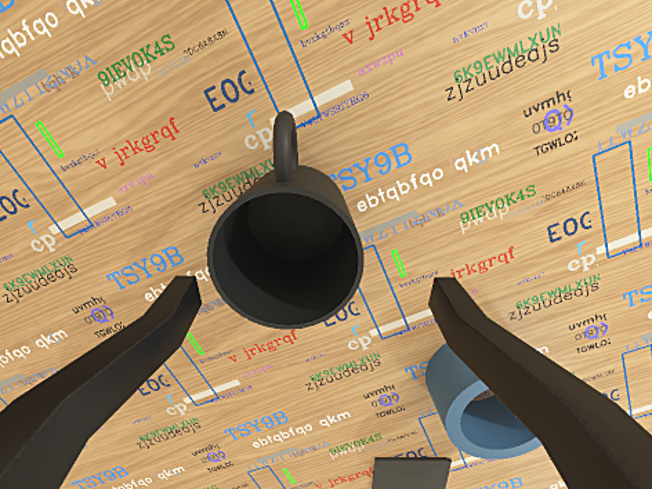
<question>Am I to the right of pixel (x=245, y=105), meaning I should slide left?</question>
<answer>yes</answer>
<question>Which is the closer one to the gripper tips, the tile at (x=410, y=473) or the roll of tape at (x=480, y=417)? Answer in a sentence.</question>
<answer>The answer is the roll of tape.</answer>
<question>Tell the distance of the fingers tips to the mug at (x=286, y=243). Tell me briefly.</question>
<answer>11.0 centimetres from the fingertips.</answer>
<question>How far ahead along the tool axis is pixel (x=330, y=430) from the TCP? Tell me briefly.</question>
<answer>7.2 centimetres along the approach axis.</answer>
